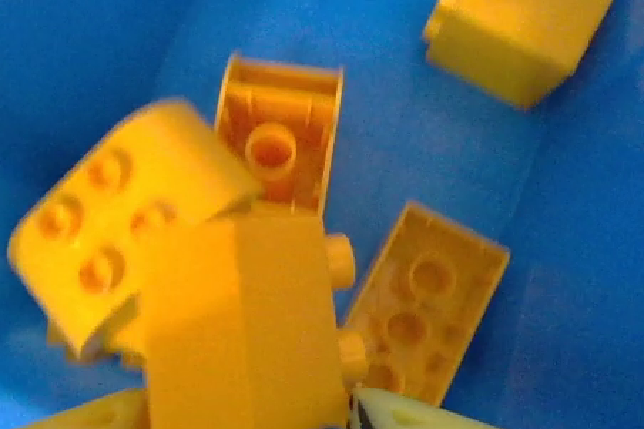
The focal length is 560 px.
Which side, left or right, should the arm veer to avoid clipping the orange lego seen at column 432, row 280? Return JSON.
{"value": "left"}
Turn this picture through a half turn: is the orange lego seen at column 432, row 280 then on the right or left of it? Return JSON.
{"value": "left"}
